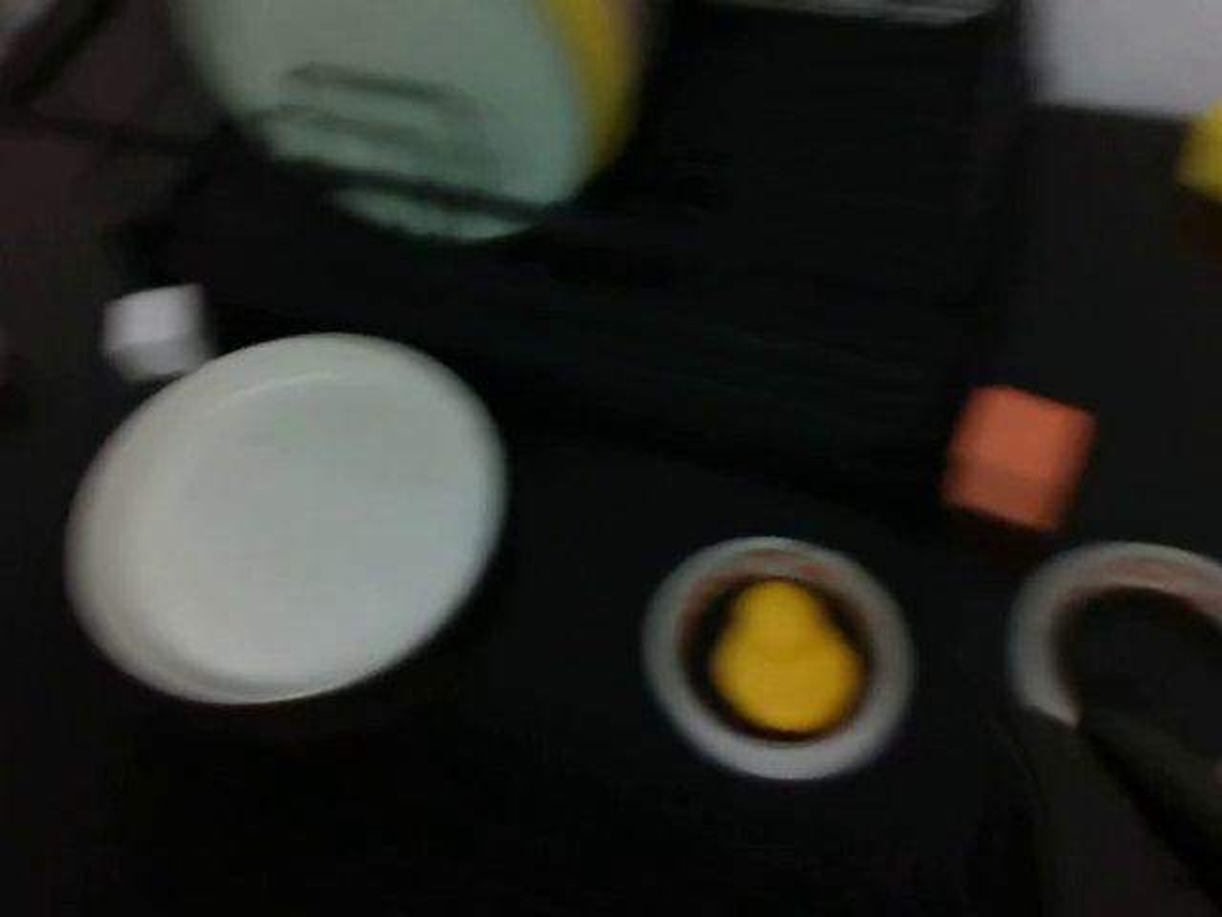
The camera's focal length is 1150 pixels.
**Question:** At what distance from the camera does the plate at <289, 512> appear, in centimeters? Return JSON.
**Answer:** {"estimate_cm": 52.6}

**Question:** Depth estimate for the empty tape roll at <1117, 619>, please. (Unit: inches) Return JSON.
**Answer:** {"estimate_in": 17.0}

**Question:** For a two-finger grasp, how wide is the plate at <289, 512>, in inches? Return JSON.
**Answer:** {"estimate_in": 7.8}

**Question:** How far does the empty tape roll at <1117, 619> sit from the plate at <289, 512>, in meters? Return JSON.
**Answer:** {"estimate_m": 0.348}

